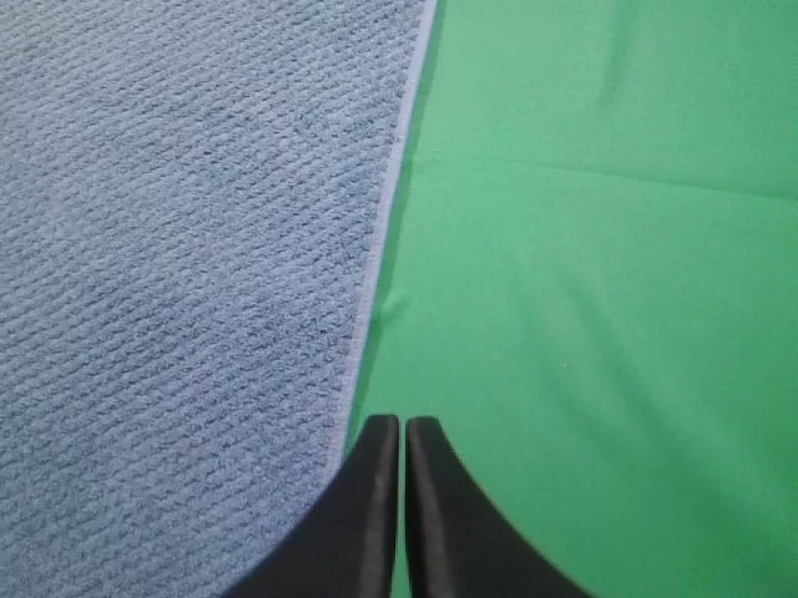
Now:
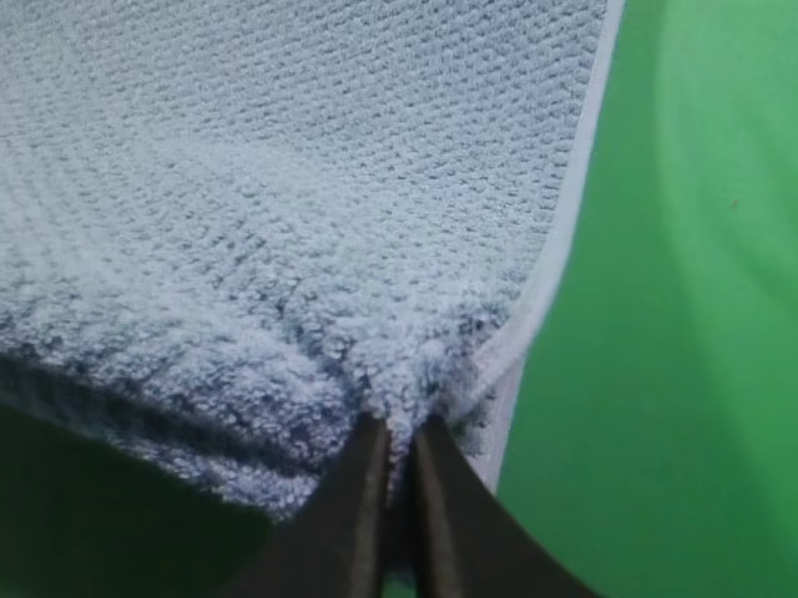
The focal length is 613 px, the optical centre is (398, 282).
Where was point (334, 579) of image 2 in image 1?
on the gripper
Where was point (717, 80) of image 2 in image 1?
[546, 270]
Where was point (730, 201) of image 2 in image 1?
[566, 375]
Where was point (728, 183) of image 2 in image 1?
[563, 359]
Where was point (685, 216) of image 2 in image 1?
[529, 390]
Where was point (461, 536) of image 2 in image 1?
on the gripper
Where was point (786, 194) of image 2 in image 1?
[612, 368]
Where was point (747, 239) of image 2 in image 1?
[584, 409]
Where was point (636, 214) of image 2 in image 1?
[488, 391]
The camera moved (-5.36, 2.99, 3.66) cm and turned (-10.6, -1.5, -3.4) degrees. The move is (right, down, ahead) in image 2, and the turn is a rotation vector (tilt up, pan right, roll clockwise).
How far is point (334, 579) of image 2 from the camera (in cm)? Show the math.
Match in image 1: it moves with the camera, so can't triangulate
Estimated depth ≈ 6.7 cm
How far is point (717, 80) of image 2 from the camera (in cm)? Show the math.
Match in image 1: (546, 270)
Lens distortion: small
With the camera's turn undone = (546, 270) rotated by (10.6, 1.5, 3.4) degrees = (570, 164)
Shift in x = 570 - 717 = -147 px
Pixels from centre = 570 - 398 = 172 px
Depth = (focal length * move right - pixels from centre * move ahead) / shift = (613 * (-5.36) - 172 * 3.66) / (-147) = (-3285.68 - 629.52) / (-147) = -3915.2 / (-147) = 26.6 cm
